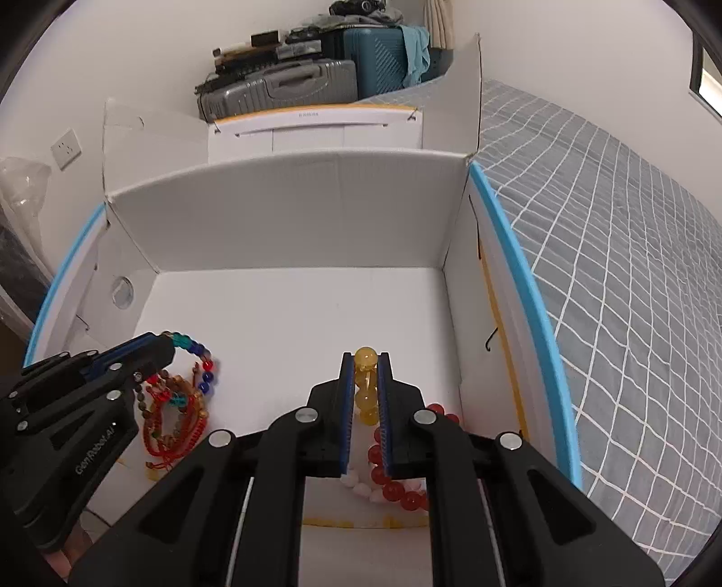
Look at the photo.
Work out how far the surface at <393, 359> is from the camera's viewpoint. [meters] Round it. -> Roughly 0.21 meters.
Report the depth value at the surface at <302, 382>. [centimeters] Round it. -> Looks like 20 centimeters.
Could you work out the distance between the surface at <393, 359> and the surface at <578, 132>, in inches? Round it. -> Approximately 36 inches.
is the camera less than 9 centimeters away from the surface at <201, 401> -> No
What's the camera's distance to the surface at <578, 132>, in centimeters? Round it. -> It's roughly 57 centimeters from the lens.
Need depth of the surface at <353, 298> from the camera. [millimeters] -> 240 millimeters.
